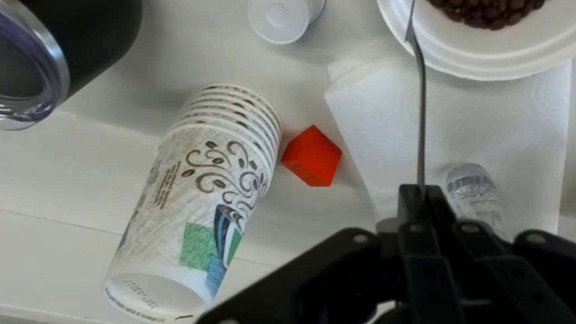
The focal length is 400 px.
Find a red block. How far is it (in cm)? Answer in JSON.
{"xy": [311, 156], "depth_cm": 34.6}
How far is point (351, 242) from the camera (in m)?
0.117
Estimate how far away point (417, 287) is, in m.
0.092
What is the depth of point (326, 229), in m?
0.454
